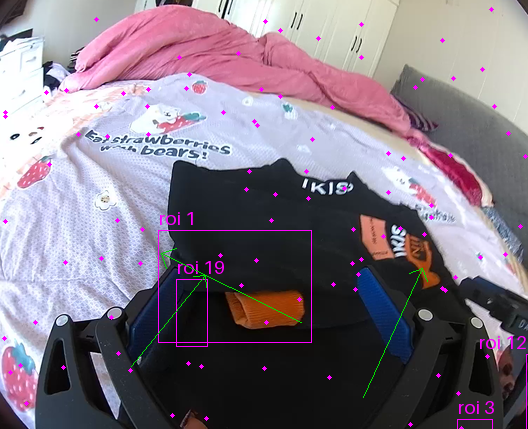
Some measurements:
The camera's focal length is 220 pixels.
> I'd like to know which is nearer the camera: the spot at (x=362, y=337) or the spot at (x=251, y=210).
spot at (x=362, y=337)
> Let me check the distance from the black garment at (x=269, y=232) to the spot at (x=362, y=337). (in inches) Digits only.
5.4
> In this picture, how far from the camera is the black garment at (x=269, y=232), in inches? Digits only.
8.4
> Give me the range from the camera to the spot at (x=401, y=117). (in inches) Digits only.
38.5
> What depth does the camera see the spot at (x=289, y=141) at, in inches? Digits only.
16.4
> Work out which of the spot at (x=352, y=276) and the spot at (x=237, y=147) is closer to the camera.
spot at (x=352, y=276)
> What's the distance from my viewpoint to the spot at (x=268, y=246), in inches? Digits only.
7.7
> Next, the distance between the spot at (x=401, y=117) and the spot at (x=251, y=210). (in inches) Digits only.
48.8
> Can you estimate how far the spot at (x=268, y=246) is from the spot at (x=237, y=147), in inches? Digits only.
8.1
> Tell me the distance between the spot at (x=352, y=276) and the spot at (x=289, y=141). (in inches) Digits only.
12.1
